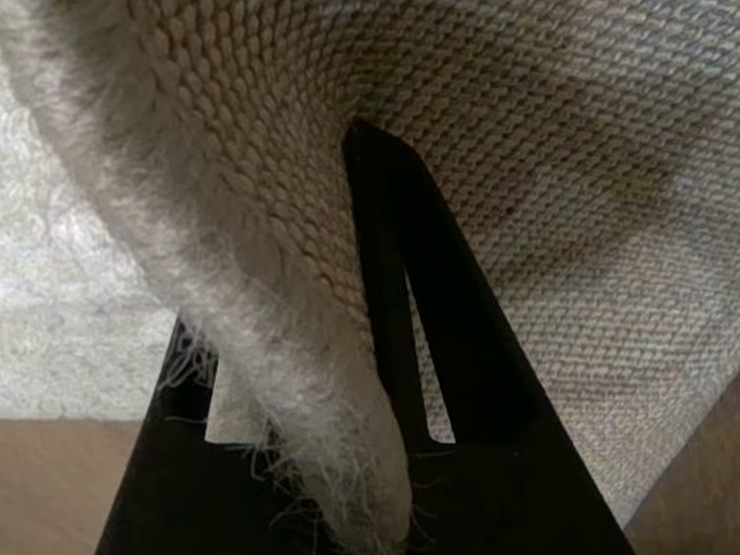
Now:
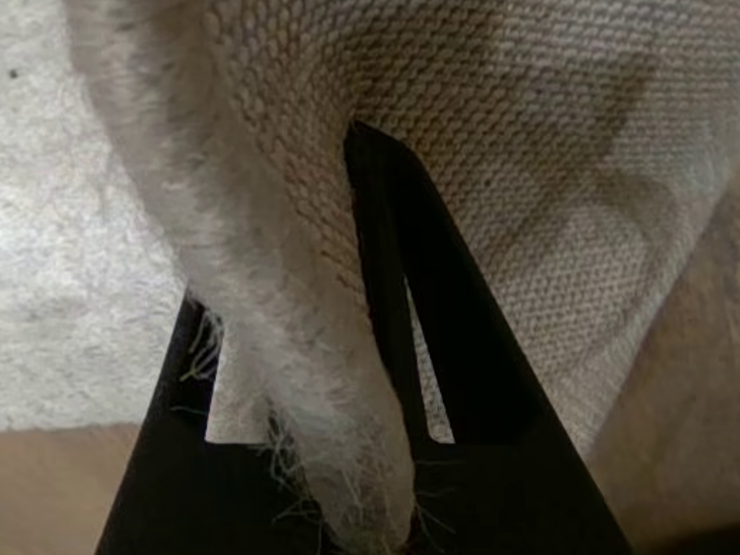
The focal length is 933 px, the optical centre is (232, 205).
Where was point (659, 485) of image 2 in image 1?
[727, 520]
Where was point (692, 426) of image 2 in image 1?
out of view
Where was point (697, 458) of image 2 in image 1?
out of view
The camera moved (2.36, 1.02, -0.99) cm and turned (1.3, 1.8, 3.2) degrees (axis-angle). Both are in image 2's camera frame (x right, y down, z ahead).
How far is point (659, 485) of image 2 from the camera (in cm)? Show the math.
In image 1: (727, 520)
Lens distortion: too large to triangulate
Depth: about 48.9 cm
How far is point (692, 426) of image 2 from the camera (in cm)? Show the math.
In image 1: out of view, so can't triangulate
Depth: about 44.3 cm
